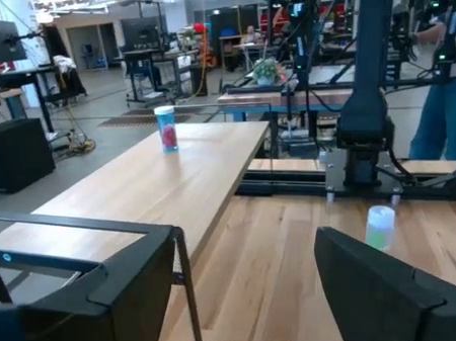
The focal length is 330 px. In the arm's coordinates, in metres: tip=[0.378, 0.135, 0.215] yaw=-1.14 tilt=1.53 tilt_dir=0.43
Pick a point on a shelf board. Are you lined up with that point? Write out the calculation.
Shelf board: at (169, 182)
Going straight down, the gripper lands: below the image
Offset right in the image ≈ -0.077 m
Offset up in the image ≈ 0.244 m
Image right, in the arm's axes = (cos(yaw), sin(yaw)) = (cos(-1.14), sin(-1.14)) = (0.418, -0.909)
Image up, in the arm's axes = (-sin(yaw), cos(yaw)) = (0.909, 0.418)
Move = offset right * image right + offset up * image up = -0.077 * (0.418, -0.909) + 0.244 * (0.909, 0.418) = (0.190, 0.172) m
New position = tip + move = (0.378, 0.135) + (0.190, 0.172) = (0.568, 0.307) m
Distance to move = sqrt(0.190^2 + 0.172^2) = 0.256 m
Lined up (within 0.02 m)? 0.256 >= 0.02, so no
